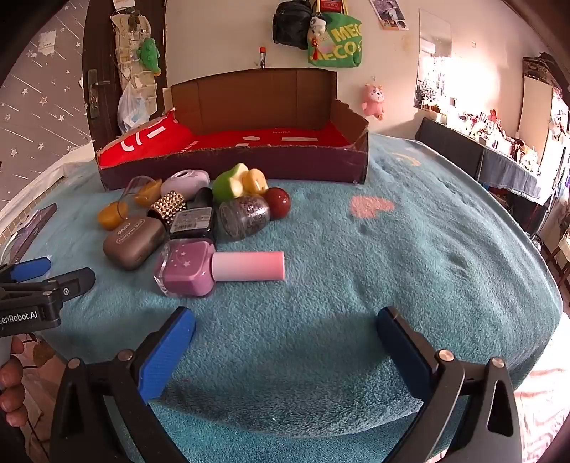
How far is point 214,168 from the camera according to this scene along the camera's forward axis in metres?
0.220

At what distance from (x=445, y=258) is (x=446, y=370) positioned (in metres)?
0.119

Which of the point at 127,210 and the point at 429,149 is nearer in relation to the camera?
the point at 127,210

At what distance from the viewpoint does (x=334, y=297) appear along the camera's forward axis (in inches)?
4.74

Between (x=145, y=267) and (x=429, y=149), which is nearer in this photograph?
(x=145, y=267)

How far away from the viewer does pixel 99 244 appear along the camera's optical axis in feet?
0.502

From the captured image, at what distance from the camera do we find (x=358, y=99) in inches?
45.18

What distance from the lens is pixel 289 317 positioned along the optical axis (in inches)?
4.36

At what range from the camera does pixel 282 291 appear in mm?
124

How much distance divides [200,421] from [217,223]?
13.5 cm

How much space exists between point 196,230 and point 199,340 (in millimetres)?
72

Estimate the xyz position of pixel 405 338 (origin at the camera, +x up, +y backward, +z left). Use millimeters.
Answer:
(-38, -75, -50)

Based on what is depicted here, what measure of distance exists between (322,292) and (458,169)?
1.323ft

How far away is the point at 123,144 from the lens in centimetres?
25.2

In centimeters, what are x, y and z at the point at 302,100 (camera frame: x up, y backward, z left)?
(29.9, -37.1, -3.4)

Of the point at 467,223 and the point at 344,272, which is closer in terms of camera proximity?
the point at 344,272

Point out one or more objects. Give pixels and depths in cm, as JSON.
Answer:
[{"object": "brown eye shadow case", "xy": [134, 241], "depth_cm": 13.2}, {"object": "glitter jar", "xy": [245, 213], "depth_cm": 14.7}, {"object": "dark red ball", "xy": [278, 202], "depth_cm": 16.6}, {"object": "purple nail polish bottle", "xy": [189, 268], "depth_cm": 11.3}, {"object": "studded gold tube", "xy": [168, 204], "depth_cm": 16.4}, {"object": "blanket", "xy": [410, 256], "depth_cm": 14.3}]

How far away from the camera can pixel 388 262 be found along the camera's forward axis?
14.0 centimetres
